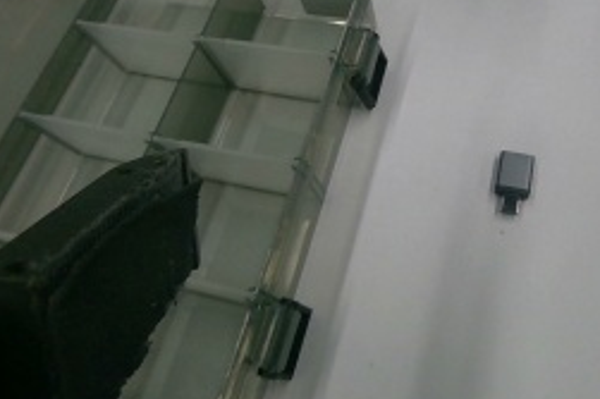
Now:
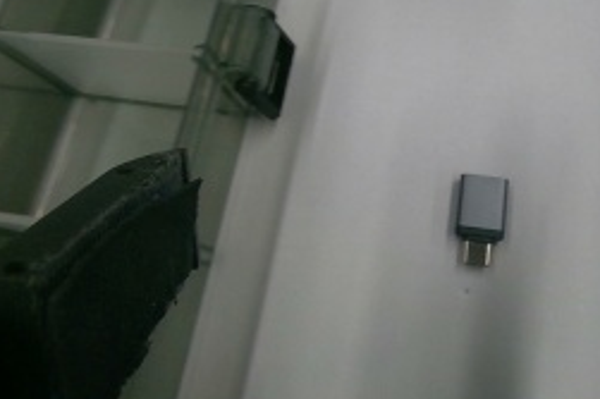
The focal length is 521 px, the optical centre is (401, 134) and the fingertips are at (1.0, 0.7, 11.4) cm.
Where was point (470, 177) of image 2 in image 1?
[508, 153]
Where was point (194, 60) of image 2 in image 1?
[331, 61]
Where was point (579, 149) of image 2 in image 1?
[589, 139]
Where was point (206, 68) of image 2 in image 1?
[338, 66]
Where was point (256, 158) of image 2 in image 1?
[356, 136]
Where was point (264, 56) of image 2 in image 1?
[370, 63]
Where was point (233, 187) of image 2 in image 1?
[338, 156]
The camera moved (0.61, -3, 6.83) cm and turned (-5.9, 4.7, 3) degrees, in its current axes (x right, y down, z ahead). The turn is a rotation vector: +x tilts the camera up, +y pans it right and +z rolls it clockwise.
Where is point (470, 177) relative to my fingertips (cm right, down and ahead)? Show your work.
Match in image 1: (508, 153)
Lens distortion: small
Without the rotation = (508, 153) rotated by (5.9, -4.7, -3) degrees = (464, 95)
Parallax in y = 95 - 177 = -82 px
Pixels from centre = 95 - 134 = -39 px
Depth = (focal length * move down - pixels from centre * move ahead) / parallax = (521 * (-3) - (-39) * 6.83) / (-82) = (-1563 - (-266.37)) / (-82) = -1296.63 / (-82) = 15.8 cm
Right of the camera = (x - centre x) * depth / focal length = (470 - 401) * 15.8 / 521 = 2.1 cm
Down from the camera = (y - centre y) * depth / focal length = (177 - 134) * 15.8 / 521 = 1.3 cm
Offset = (right, down, depth) - fingertips = (2.1, 1.3, 15.8) - (1.0, 0.7, 11.4) = (1.1, 0.6, 4.4) cm
Would the fingertips close on that exact spot? no
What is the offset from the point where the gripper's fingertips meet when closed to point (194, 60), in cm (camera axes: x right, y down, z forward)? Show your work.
Match in image 1: (331, 61)
Lens distortion: small
Without the rotation = (331, 61) rotated by (5.9, -4.7, -3) degrees = (280, 9)
Parallax in x = 280 - 194 = 86 px
Pixels from centre = 280 - 401 = -121 px
Depth = (focal length * move right - pixels from centre * move ahead) / parallax = (521 * 0.61 - (-121) * 6.83) / 86 = (317.81 - (-826.43)) / 86 = 1144.24 / 86 = 13.3 cm
Right of the camera = (x - centre x) * depth / focal length = (194 - 401) * 13.3 / 521 = -5.3 cm
Down from the camera = (y - centre y) * depth / focal length = (60 - 134) * 13.3 / 521 = -1.9 cm
Offset = (right, down, depth) - fingertips = (-5.3, -1.9, 13.3) - (1.0, 0.7, 11.4) = (-6.3, -2.6, 1.9) cm
Would the fingertips close on that exact spot? no
